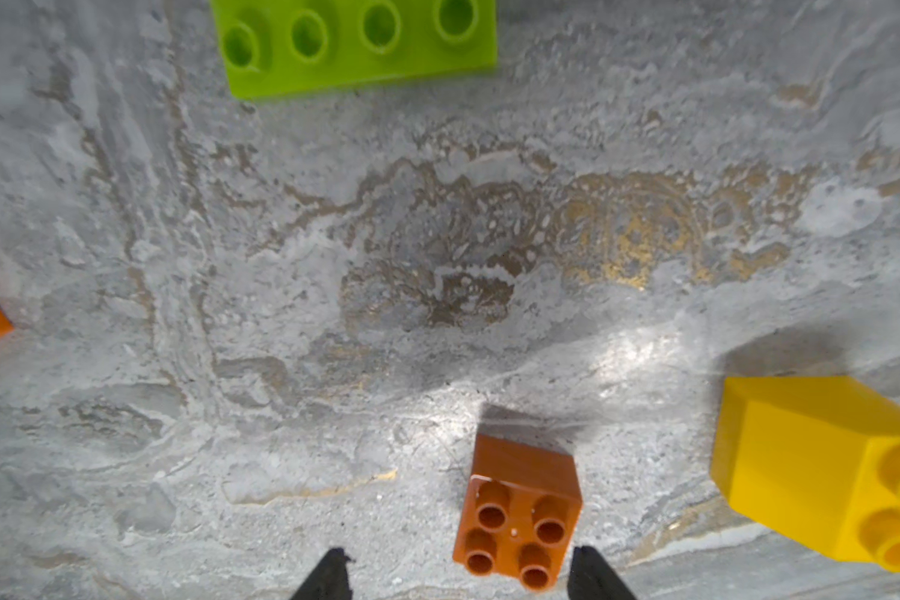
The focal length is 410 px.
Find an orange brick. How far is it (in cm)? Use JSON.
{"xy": [524, 496], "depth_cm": 11.1}
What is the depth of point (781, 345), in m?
0.11
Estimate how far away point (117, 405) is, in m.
0.14
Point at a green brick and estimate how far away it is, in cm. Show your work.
Position in the image: (299, 40)
Opposite edges: (219, 43), (496, 43)
Apparent span = 496 - 219 = 277 px
True span ≈ 6.4 cm
Depth = focal length * true span / apparent span = 410 * 6.4 / 277 = 9.5 cm
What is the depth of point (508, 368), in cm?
12.2
